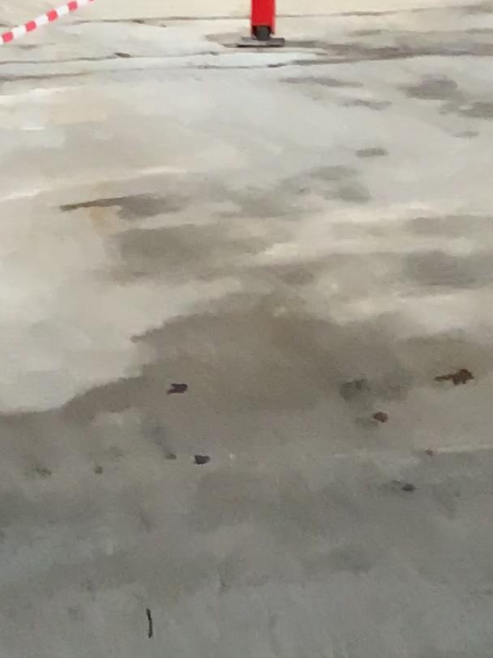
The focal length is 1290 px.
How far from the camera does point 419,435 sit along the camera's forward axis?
10.4 feet

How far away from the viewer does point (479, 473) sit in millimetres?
3004

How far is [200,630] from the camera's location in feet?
8.12

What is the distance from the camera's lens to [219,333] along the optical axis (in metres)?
3.80

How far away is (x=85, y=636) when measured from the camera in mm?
2471

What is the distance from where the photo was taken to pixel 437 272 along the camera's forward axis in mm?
4238

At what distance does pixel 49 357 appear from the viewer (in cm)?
367

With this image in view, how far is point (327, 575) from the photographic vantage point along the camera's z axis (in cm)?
263

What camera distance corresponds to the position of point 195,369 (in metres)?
3.57
